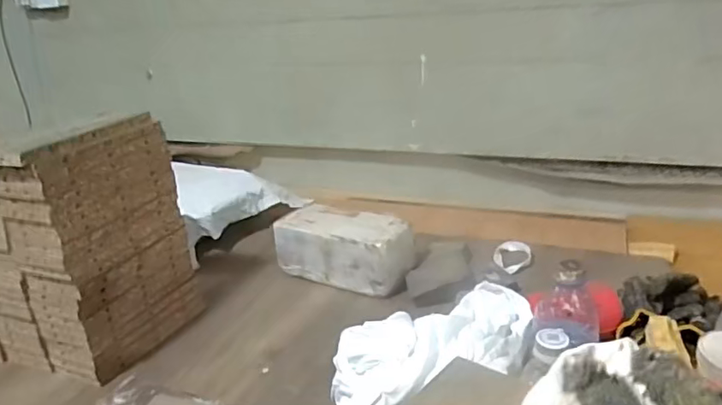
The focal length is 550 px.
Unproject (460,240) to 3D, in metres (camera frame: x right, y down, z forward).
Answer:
(0.185, 0.070, 1.023)

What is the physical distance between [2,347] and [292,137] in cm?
77.0

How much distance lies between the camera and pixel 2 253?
698 millimetres

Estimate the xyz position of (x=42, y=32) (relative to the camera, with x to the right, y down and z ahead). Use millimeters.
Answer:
(-841, -448, 1459)

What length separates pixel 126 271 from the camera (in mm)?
750

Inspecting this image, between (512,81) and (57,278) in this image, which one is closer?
(57,278)

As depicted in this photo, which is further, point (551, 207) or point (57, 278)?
point (551, 207)

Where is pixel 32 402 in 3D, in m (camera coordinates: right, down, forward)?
(-0.432, 0.263, 0.728)

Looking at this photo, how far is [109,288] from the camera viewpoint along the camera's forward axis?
0.727m

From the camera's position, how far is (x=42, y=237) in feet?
2.170

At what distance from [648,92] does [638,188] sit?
18.9cm

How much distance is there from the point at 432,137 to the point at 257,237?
0.446 metres

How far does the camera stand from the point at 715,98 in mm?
997

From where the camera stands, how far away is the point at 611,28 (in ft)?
3.415

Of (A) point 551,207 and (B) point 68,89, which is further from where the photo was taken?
(B) point 68,89

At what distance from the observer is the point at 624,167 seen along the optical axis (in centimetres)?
111.0

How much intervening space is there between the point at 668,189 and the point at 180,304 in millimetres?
926

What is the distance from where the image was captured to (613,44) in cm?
105.3

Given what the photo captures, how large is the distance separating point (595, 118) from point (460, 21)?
1.114ft

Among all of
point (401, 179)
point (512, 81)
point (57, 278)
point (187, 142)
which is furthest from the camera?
point (187, 142)

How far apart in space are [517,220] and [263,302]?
0.512 meters

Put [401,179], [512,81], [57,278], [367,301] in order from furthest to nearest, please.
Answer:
[401,179]
[512,81]
[367,301]
[57,278]

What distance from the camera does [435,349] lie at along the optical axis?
0.577 meters
